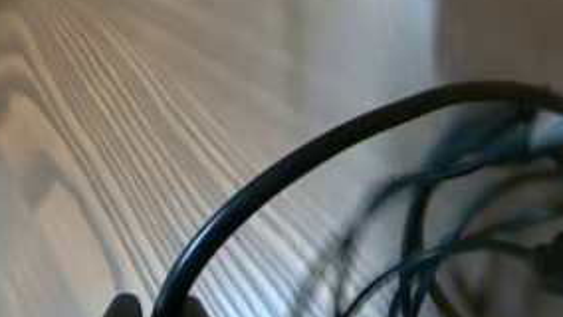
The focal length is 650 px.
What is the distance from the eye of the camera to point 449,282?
24.8cm

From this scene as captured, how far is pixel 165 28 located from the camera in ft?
1.294

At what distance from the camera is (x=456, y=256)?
0.815 feet

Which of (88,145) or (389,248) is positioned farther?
(88,145)

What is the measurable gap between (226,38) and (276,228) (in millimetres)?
113

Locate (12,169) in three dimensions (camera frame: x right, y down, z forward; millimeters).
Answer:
(-218, 10, 500)

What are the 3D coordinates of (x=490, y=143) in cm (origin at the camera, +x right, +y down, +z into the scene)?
(7.3, -0.6, 24.7)

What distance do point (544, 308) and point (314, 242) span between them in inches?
3.68

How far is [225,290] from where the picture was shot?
0.318 metres

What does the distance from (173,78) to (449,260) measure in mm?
197

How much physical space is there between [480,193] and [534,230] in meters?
0.022

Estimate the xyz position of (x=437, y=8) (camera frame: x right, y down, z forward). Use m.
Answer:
(0.062, -0.061, 0.272)

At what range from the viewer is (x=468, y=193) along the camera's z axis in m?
0.250

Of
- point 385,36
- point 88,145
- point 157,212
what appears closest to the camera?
point 385,36

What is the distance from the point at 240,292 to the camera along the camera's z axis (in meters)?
0.311

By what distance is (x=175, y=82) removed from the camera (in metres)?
0.377

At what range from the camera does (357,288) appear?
0.271 meters

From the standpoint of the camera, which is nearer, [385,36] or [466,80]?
[466,80]

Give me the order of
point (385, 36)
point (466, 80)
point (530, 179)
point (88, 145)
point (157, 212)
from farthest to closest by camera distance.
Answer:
point (88, 145), point (157, 212), point (385, 36), point (466, 80), point (530, 179)

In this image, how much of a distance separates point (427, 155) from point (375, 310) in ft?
0.206

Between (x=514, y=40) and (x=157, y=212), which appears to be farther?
(x=157, y=212)

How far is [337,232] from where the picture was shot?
282mm

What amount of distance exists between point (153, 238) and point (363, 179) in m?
0.138
